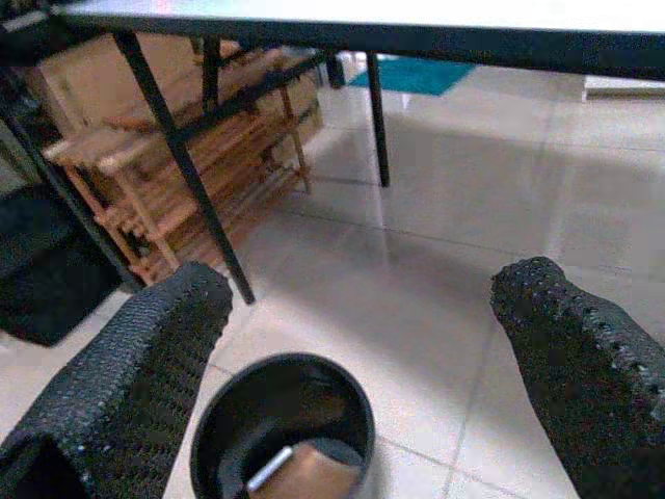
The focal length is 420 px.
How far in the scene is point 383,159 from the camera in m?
1.279

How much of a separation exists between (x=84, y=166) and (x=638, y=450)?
0.988 m

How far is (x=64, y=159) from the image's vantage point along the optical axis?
88.4 cm

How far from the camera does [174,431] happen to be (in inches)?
2.90

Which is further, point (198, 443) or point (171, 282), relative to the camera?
point (198, 443)

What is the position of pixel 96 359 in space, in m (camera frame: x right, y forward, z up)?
(-0.035, 0.063, -0.017)

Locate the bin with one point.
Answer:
(283, 426)

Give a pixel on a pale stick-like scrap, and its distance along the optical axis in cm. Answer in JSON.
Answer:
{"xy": [270, 468], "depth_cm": 71.1}

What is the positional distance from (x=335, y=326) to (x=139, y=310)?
0.911 meters

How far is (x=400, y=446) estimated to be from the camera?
2.520 ft

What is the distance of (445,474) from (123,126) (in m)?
0.938

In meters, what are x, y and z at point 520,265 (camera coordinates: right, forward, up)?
(0.042, 0.096, -0.004)

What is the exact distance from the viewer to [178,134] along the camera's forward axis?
31.41 inches

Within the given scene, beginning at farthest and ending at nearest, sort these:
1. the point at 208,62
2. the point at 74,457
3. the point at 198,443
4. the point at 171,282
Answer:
1. the point at 208,62
2. the point at 198,443
3. the point at 171,282
4. the point at 74,457

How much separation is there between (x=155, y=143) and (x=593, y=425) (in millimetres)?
917

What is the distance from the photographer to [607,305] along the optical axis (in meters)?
0.074

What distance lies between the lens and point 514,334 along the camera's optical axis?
95mm

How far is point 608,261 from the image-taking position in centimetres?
96.5

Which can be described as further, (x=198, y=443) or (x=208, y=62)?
(x=208, y=62)
